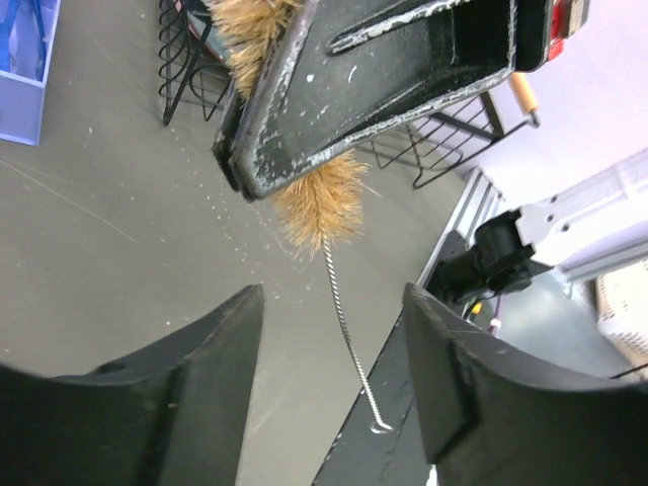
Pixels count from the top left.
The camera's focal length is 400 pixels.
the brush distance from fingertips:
50 mm
